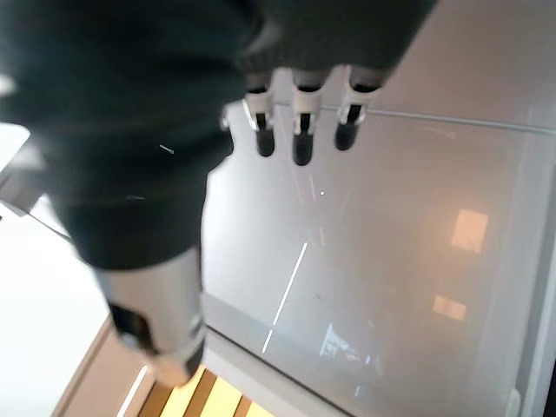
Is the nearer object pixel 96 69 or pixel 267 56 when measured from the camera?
pixel 96 69

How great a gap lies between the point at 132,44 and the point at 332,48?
0.164 feet

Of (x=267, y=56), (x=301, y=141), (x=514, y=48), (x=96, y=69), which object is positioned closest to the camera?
(x=96, y=69)

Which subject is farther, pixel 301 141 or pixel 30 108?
pixel 301 141

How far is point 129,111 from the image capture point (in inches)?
1.86

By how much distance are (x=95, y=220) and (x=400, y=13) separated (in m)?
0.085

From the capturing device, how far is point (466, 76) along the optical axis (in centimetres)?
44.2

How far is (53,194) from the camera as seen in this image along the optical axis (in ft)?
0.174

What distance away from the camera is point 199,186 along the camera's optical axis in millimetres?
62

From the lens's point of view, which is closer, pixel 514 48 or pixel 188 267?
pixel 188 267

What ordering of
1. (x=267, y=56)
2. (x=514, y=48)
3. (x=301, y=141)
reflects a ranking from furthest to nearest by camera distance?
(x=514, y=48)
(x=301, y=141)
(x=267, y=56)

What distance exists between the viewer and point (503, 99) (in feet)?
1.350

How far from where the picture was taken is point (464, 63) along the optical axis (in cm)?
45.2

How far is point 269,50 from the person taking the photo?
0.066m

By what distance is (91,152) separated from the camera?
0.050 m

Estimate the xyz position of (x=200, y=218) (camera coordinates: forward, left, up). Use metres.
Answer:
(0.069, 0.016, 0.001)

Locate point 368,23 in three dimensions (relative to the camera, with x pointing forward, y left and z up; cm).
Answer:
(6.6, -2.5, 4.8)

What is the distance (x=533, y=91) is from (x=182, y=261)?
0.578 m

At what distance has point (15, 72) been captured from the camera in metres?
0.042

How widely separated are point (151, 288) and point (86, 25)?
5.2cm

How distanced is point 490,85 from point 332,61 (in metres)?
0.512

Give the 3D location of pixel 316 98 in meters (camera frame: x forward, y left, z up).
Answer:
(0.151, -0.029, 0.068)

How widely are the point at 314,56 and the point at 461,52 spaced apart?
0.560 metres
